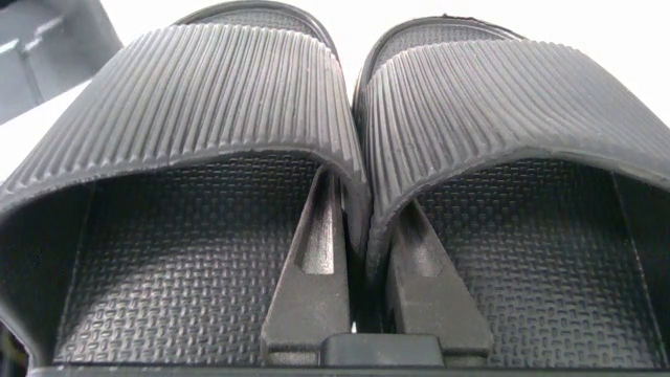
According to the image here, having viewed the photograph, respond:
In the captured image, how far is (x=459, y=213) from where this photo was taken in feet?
0.373

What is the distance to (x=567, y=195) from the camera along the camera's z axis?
0.118 metres

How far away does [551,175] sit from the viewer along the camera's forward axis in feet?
0.388

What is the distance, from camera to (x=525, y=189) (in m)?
0.121

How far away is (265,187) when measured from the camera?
115 millimetres
